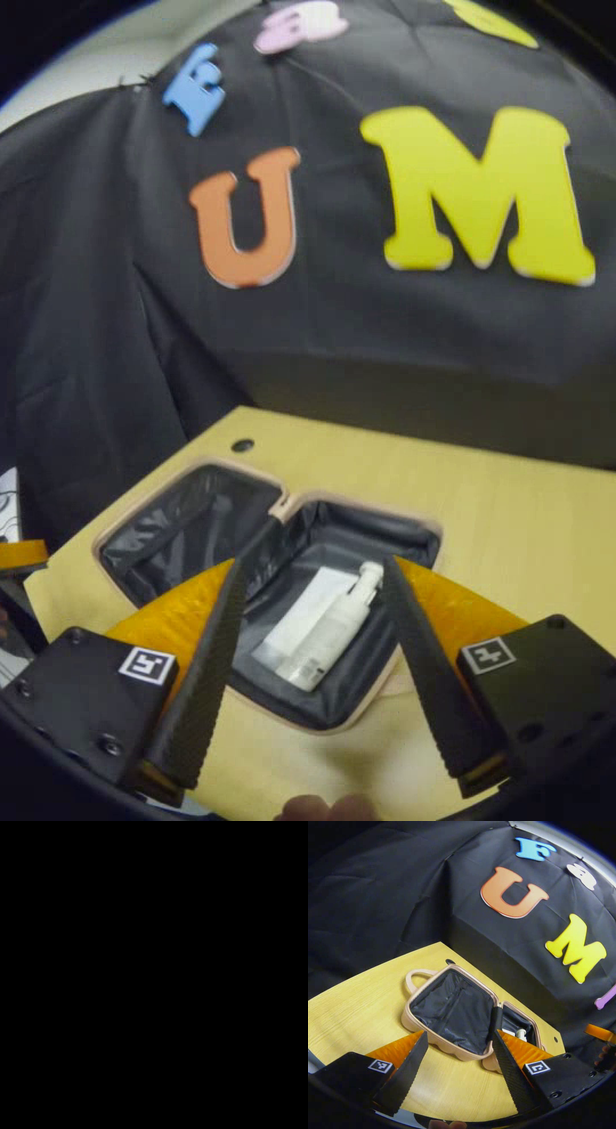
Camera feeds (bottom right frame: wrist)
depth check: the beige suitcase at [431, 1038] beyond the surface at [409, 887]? no
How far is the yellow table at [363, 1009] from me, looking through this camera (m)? Maybe 0.201m.
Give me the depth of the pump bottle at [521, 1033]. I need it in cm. Close to 41.4cm.
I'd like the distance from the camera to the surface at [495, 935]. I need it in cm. It's about 59.3cm away.
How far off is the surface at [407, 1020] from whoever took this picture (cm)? Roughly 21.3cm.
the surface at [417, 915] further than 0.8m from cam no
